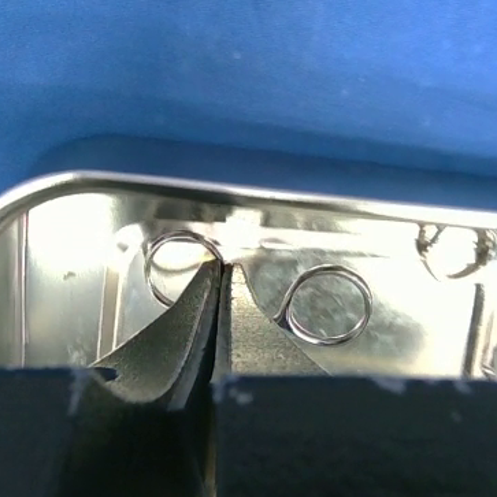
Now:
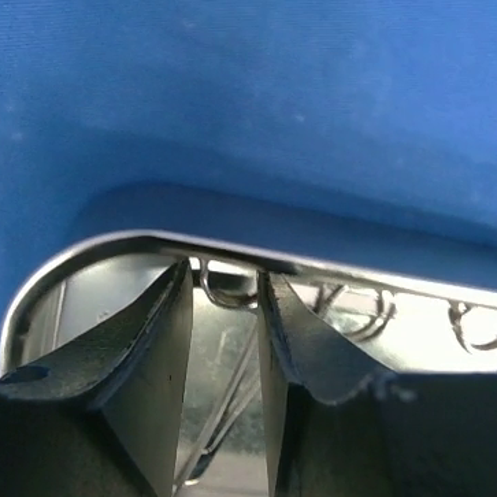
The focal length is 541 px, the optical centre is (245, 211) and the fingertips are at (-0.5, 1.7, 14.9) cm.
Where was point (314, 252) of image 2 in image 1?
[261, 184]
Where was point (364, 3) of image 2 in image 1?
out of view
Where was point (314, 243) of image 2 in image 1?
[261, 176]
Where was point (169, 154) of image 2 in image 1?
[109, 104]
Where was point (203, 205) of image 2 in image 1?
[148, 153]
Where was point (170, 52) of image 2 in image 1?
out of view
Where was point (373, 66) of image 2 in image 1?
out of view
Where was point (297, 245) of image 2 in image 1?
[244, 179]
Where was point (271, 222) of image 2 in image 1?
[219, 163]
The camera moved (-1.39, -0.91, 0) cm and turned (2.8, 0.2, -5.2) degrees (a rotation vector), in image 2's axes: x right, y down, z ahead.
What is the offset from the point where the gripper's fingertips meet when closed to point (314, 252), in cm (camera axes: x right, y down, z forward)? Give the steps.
Match in image 1: (261, 184)
Lens distortion: small
Corrected for the turn = (261, 184) rotated by (-2.8, -0.2, 5.2) degrees = (260, 212)
Shift in x = 260 - 314 = -54 px
Pixels from centre = 260 - 245 = 15 px
Depth = (focal length * move right - pixels from centre * move ahead) / shift = (541 * (-1.39) - 15 * 0) / (-54) = (-751.99 - 0) / (-54) = -751.99 / (-54) = 13.9 cm
Right of the camera = (x - centre x) * depth / focal length = (314 - 245) * 13.9 / 541 = 1.8 cm
Down from the camera = (y - centre y) * depth / focal length = (252 - 211) * 13.9 / 541 = 1.1 cm
From the fingertips = (right, down, depth) - fingertips = (1.8, 1.1, 13.9) - (-0.5, 1.7, 14.9) = (2.3, -0.6, -1.0) cm
If I closed now, would that point be between the fingertips? maybe
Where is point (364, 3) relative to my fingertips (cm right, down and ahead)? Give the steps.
Match in image 1: out of view, so can't triangulate
Depth ≈ 13.1 cm
Right of the camera = (x - centre x) * depth / focal length = (364 - 245) * 13.1 / 541 = 2.9 cm
Down from the camera = (y - centre y) * depth / focal length = (3 - 211) * 13.1 / 541 = -5.0 cm
From the fingertips = (right, down, depth) - fingertips = (2.9, -5.0, 13.1) - (-0.5, 1.7, 14.9) = (3.4, -6.7, -1.8) cm
If I closed now, would that point be between the fingertips? no
